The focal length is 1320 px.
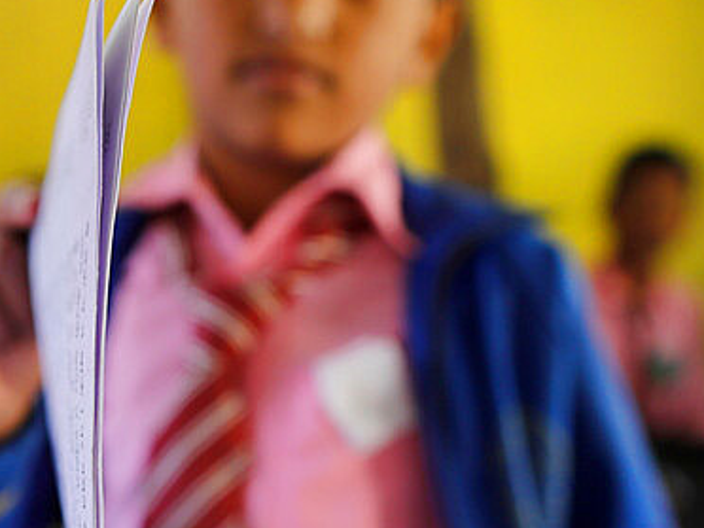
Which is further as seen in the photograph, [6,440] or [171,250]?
[171,250]

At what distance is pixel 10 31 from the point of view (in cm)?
462

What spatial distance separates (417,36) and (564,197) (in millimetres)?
4135

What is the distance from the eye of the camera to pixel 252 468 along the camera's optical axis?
84 cm

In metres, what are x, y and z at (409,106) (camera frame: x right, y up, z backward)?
(0.19, 0.55, -4.82)

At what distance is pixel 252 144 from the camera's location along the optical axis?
896 mm

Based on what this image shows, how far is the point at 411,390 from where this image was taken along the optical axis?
0.86m

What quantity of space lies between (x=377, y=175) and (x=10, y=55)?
3.94m

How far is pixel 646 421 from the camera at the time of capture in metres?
4.09

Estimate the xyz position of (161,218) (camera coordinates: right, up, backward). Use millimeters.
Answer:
(-134, 33, -935)

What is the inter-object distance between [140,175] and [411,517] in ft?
1.16

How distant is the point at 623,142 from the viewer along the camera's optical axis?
5.15 metres

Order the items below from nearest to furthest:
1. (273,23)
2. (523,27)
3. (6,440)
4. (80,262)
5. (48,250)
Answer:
(80,262)
(48,250)
(6,440)
(273,23)
(523,27)

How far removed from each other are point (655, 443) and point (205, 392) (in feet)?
7.51

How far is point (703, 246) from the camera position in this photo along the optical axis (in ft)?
17.2

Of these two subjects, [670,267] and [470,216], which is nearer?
[470,216]

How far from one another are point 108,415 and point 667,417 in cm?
371

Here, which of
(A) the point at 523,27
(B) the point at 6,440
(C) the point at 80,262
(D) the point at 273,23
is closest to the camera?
(C) the point at 80,262

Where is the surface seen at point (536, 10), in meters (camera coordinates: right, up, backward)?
(0.65, 0.91, -5.10)

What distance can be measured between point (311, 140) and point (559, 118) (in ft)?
14.1

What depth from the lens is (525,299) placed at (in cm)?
89

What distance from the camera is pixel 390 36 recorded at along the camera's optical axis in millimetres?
918
